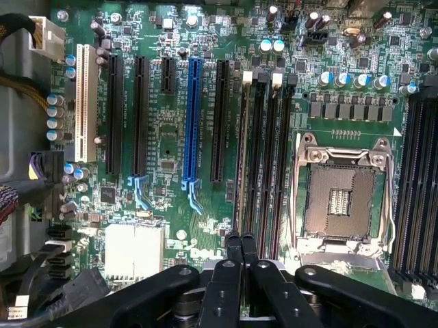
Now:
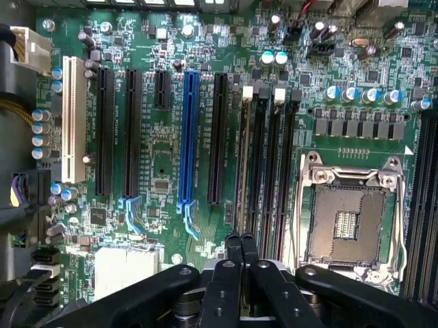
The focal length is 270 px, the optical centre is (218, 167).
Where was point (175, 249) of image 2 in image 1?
[180, 225]
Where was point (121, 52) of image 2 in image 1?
[130, 41]
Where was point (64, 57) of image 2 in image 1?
[78, 45]
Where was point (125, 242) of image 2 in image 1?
[133, 219]
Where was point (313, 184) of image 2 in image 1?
[308, 163]
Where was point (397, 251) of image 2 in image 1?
[386, 226]
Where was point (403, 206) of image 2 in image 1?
[392, 184]
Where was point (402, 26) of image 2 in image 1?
[390, 16]
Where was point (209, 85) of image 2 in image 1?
[212, 72]
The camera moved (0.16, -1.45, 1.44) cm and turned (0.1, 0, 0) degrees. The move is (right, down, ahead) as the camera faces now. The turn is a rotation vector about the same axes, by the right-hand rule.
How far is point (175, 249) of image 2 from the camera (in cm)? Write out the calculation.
In image 1: (180, 225)
Lens distortion: small
With the camera's turn undone = (180, 225) rotated by (-0.1, 0, 0) degrees = (180, 225)
Shift in y = 225 - 249 = -24 px
Pixels from centre = 225 - 167 = 58 px
Depth = (focal length * move down - pixels from centre * move ahead) / shift = (270 * (-1.45) - 58 * 1.44) / (-24) = (-391.5 - 83.52) / (-24) = -475.02 / (-24) = 19.8 cm
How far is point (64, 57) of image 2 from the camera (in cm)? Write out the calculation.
In image 1: (78, 45)
Lens distortion: small
With the camera's turn undone = (78, 45) rotated by (-0.1, 0, 0) degrees = (78, 46)
Shift in x = 78 - 64 = 14 px
Pixels from centre = 78 - 218 = -140 px
Depth = (focal length * move right - pixels from centre * move ahead) / shift = (270 * 0.16 - (-140) * 1.44) / 14 = (43.2 - (-201.6)) / 14 = 244.8 / 14 = 17.5 cm
